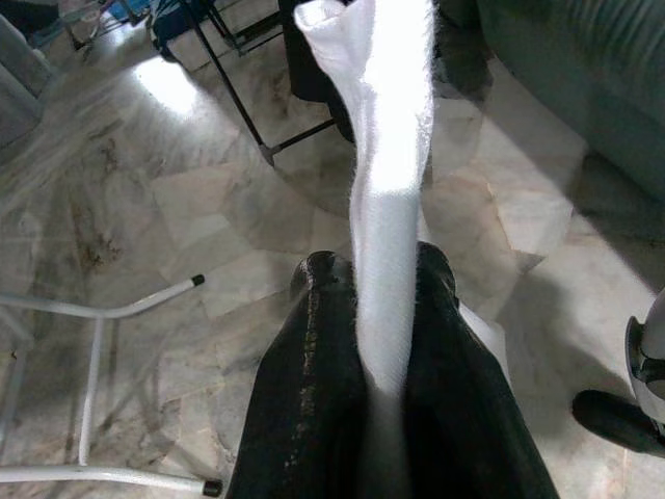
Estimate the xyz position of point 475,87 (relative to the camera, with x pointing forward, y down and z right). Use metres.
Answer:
(1.123, -0.423, 0.361)

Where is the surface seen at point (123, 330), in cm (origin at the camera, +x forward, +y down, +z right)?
(102.4, 19.7, -52.0)

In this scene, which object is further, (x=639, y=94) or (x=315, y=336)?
(x=639, y=94)

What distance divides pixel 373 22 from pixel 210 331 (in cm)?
93.8

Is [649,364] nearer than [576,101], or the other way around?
[649,364]

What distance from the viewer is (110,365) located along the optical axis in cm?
97.7

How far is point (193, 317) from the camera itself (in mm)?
970

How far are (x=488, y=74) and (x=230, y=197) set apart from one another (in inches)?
30.32

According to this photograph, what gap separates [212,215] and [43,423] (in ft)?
2.01

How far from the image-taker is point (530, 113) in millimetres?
1010

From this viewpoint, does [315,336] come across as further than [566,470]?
No

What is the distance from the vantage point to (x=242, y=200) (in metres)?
1.15

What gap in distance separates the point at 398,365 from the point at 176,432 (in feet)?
2.98

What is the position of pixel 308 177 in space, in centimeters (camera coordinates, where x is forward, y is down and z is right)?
(111.2, -18.6, -7.9)

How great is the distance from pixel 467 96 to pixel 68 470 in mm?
1168

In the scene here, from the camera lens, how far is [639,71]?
0.58m

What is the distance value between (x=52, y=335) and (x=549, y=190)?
1.25 meters

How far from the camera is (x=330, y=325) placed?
6.4 centimetres

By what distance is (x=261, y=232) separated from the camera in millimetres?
1054

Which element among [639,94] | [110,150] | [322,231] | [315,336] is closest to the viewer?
[315,336]

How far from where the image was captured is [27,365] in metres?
1.06

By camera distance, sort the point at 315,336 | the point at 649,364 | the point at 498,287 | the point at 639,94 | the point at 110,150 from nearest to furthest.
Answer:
the point at 315,336 → the point at 649,364 → the point at 639,94 → the point at 498,287 → the point at 110,150

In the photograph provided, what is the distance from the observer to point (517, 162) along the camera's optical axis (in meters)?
0.95
